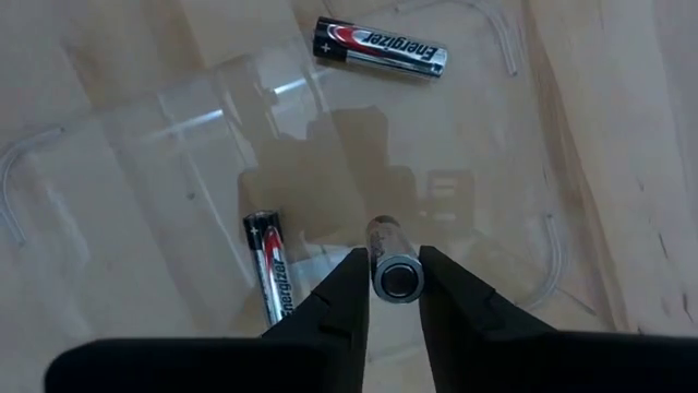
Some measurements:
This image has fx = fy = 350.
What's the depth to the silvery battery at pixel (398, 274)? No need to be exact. approximately 0.09 m
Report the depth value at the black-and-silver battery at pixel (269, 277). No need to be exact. approximately 0.15 m
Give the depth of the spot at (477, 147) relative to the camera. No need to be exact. approximately 0.15 m
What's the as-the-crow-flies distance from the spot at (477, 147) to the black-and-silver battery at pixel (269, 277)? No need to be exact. approximately 0.10 m
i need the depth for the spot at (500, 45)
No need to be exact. approximately 0.14 m
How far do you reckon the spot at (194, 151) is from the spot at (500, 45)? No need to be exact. approximately 0.13 m
